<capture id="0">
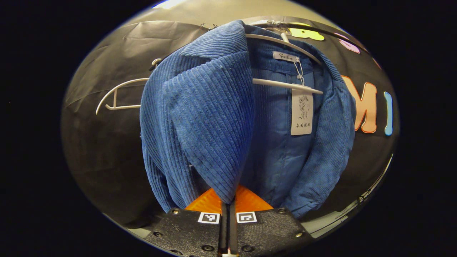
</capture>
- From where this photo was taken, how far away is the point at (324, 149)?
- 5.0 inches
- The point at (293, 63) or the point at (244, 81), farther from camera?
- The point at (293, 63)
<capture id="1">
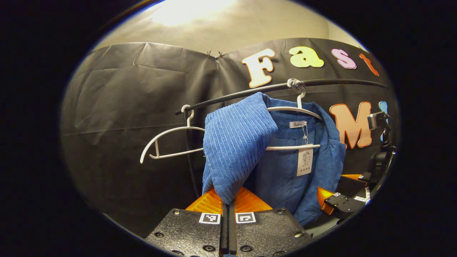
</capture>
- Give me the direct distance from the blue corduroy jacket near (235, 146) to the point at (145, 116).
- 19.2 inches
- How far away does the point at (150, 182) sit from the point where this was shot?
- 14.4 inches
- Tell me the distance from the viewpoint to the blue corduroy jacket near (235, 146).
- 3.8 inches
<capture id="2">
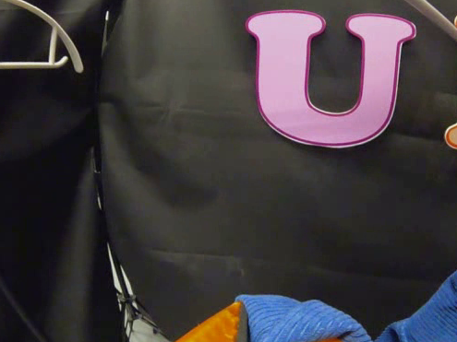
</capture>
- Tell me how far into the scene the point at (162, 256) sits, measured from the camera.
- 25.5 inches
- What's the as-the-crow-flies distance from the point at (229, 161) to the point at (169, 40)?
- 12.6 inches
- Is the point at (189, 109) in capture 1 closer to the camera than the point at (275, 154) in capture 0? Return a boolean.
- False
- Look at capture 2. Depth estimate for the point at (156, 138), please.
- 23.4 inches
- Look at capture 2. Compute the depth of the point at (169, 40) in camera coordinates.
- 22.2 inches
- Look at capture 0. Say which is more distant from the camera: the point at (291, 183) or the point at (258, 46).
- The point at (291, 183)
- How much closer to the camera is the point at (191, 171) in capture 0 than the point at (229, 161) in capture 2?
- 17.8 inches
